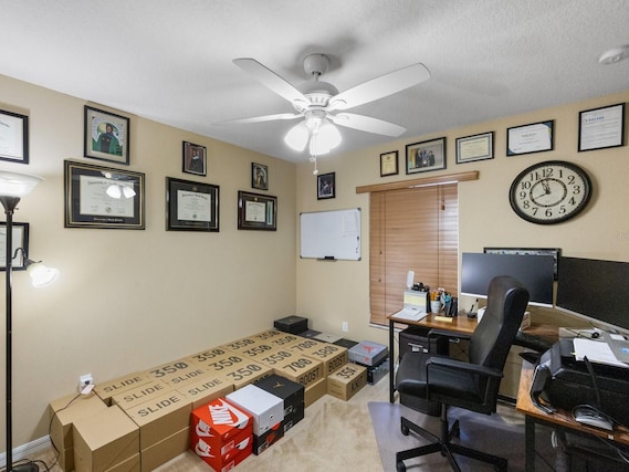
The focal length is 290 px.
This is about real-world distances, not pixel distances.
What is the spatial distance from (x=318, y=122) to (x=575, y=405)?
1.73 metres

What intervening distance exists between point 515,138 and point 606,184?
2.20 feet

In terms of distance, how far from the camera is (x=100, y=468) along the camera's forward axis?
1.49 m

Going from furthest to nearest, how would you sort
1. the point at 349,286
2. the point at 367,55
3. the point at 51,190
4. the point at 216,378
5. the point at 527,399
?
the point at 349,286 → the point at 216,378 → the point at 51,190 → the point at 367,55 → the point at 527,399

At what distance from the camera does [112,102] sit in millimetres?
2083

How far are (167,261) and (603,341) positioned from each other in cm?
288

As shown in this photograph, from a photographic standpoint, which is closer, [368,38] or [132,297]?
[368,38]

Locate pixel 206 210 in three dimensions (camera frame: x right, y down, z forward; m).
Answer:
(-1.06, -0.25, 2.79)

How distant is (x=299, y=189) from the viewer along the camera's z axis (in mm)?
3838

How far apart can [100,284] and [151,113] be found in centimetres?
139

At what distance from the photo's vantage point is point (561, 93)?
6.83 ft

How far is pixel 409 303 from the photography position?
8.73 feet

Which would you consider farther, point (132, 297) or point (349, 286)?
point (349, 286)

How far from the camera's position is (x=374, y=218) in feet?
10.7

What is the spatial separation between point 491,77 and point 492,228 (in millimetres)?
1231

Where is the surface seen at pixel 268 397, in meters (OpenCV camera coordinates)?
(-0.34, 1.15, 2.07)

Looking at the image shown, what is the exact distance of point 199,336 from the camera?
8.99ft

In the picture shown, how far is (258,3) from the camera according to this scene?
1.25 meters

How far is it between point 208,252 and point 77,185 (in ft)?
3.83

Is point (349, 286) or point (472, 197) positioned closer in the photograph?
point (472, 197)

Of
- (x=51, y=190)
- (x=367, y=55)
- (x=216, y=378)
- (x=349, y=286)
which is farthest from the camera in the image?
(x=349, y=286)

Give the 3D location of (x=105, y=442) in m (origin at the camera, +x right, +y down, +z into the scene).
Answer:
(-1.12, 1.11, 1.52)

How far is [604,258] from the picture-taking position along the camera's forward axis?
2.15 metres
